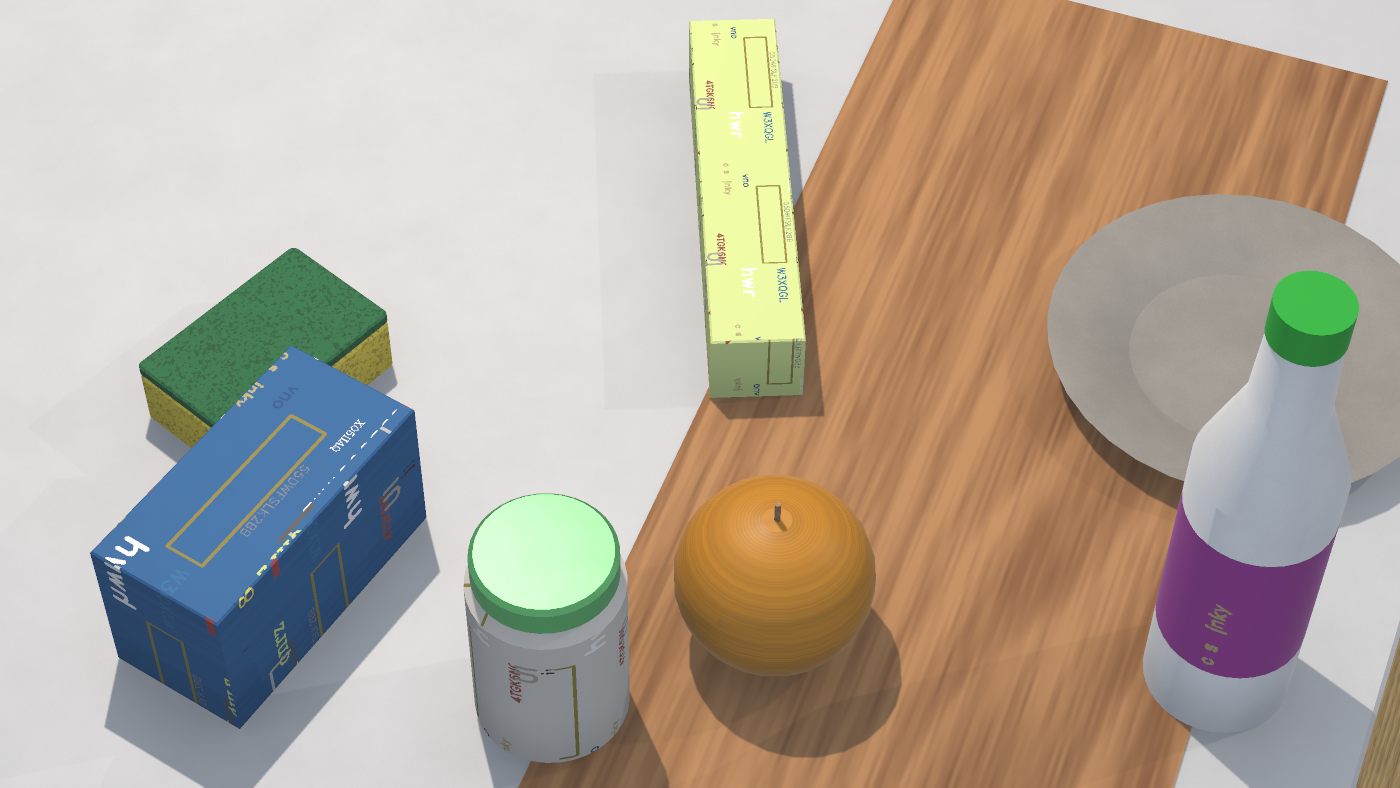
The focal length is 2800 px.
[request] Tell me the distance from the viewpoint to the box seen at x=745, y=211. Measure in cm. Format: JSON
[reply] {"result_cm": 126}
[request] Tell me the distance from the viewpoint to the plate seen at x=1200, y=317. Measure in cm. Format: JSON
[reply] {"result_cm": 127}
[request] Tell me the distance from the viewpoint to the bottle seen at x=1256, y=520. Measure in cm. Format: JSON
[reply] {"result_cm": 103}
[request] Tell me the distance from the viewpoint to the surface at x=627, y=157. Measure in cm. Format: JSON
[reply] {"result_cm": 134}
[request] Tell me the distance from the viewpoint to the surface at x=1166, y=419. Measure in cm. Format: JSON
[reply] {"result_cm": 123}
[request] Tell me the distance from the viewpoint to the surface at x=574, y=463. Measure in cm. Format: JSON
[reply] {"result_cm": 122}
[request] Give me the depth of the surface at x=484, y=679. Measure in cm. Format: JSON
[reply] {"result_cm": 109}
